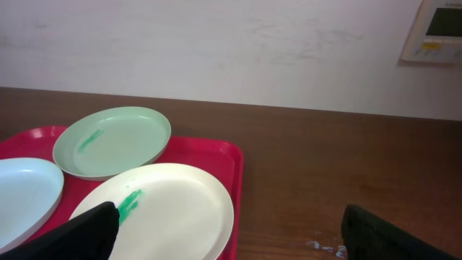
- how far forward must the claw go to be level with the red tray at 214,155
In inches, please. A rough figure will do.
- Approx. 11in.
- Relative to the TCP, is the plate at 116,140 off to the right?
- no
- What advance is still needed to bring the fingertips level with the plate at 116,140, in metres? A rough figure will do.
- The plate at 116,140: 0.30m.
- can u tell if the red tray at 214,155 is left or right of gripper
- I'm going with left.
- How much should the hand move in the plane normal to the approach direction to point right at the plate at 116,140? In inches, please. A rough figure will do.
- You'd move 8in to the left and 5in down.
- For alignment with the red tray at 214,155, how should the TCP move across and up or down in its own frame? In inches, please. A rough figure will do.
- Shift 1in to the left and 6in down.
